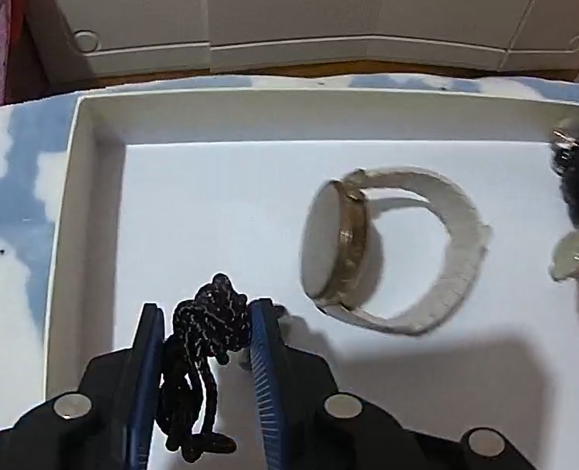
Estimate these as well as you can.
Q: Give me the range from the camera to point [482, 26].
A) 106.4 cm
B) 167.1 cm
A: A) 106.4 cm
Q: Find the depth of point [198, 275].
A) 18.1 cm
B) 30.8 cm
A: A) 18.1 cm
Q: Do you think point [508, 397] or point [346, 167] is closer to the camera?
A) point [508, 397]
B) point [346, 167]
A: A) point [508, 397]
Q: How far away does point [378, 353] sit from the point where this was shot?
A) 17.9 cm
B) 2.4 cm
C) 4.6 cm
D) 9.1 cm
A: A) 17.9 cm
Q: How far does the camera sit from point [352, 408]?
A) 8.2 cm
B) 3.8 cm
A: A) 8.2 cm
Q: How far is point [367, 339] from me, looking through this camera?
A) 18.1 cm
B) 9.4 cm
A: A) 18.1 cm
